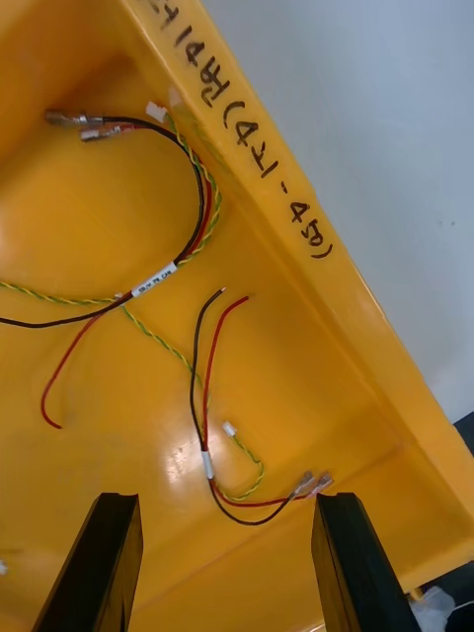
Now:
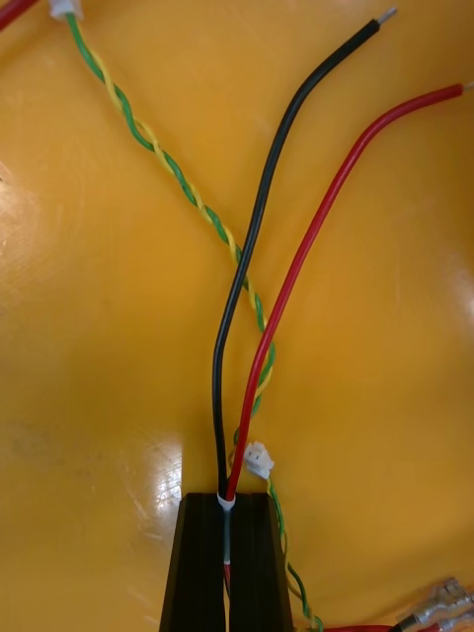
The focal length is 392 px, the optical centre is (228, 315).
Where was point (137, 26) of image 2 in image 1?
[142, 302]
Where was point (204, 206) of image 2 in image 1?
[172, 349]
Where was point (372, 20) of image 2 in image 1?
[219, 289]
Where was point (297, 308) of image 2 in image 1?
[213, 375]
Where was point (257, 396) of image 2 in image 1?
[203, 409]
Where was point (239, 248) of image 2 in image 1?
[187, 360]
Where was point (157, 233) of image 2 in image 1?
[157, 359]
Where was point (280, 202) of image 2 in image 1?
[199, 343]
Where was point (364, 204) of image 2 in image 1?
[230, 339]
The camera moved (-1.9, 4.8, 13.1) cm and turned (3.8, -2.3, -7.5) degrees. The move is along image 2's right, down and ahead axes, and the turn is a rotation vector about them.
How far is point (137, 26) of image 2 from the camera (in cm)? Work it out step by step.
Match in image 1: (142, 302)
Lens distortion: too large to triangulate
Estimated depth ≈ 6.2 cm
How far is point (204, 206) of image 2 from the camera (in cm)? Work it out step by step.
Match in image 1: (172, 349)
Lens distortion: small
Corrected for the turn = (172, 349) rotated by (-3.8, 2.3, 7.5) degrees = (182, 368)
Disparity in y = 368 - 206 = 162 px
Pixels from centre = 368 - 315 = 53 px
Depth = (focal length * move down - pixels from centre * move ahead) / disparity = (392 * 4.8 - 53 * 13.1) / 162 = (1881.6 - 694.3) / 162 = 1187.3 / 162 = 7.3 cm
